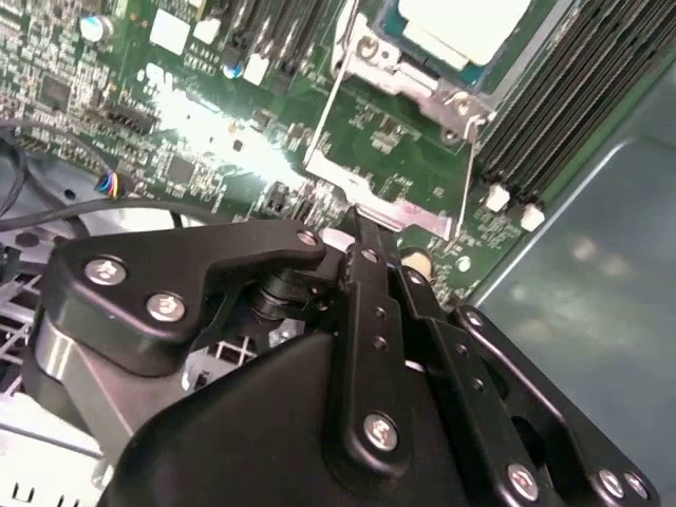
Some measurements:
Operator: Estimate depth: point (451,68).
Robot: 0.168 metres.
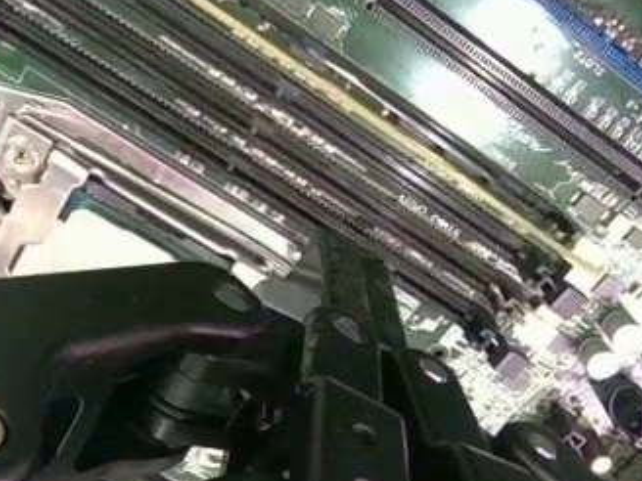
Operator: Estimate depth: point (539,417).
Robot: 0.215 metres.
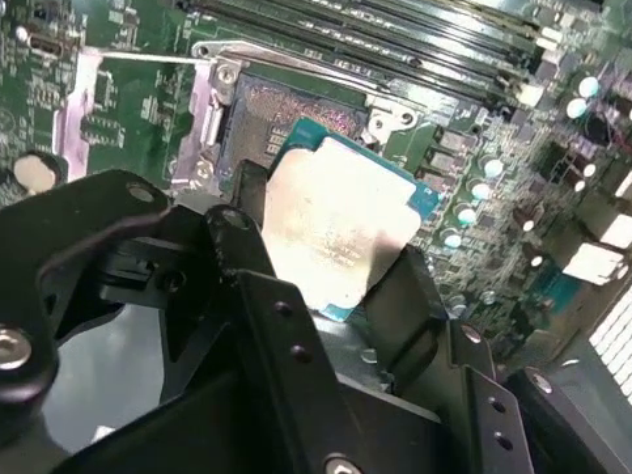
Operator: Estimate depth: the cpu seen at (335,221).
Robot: 0.146 metres.
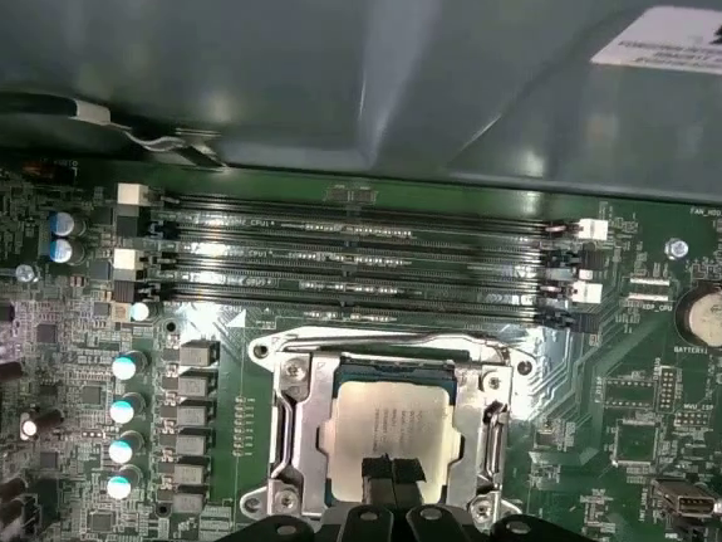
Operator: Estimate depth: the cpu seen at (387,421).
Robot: 0.171 metres.
